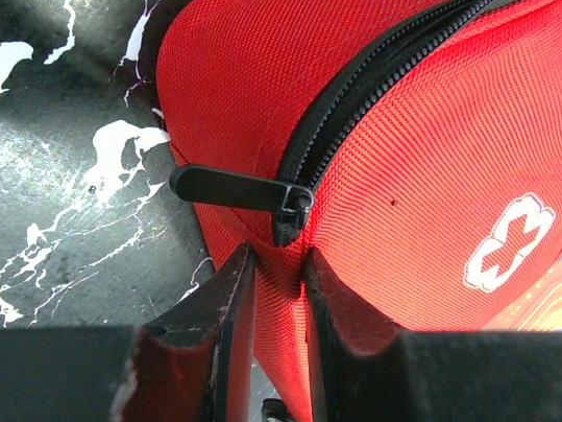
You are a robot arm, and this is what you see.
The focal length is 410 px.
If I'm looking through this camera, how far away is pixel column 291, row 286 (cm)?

Approximately 13.4 centimetres

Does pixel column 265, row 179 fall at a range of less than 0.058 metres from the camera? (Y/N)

N

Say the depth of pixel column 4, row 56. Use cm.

Approximately 12.7 centimetres

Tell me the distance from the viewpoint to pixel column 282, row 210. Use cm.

Approximately 10.8 centimetres

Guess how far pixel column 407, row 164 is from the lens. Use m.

Approximately 0.133 metres

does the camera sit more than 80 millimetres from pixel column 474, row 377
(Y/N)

N

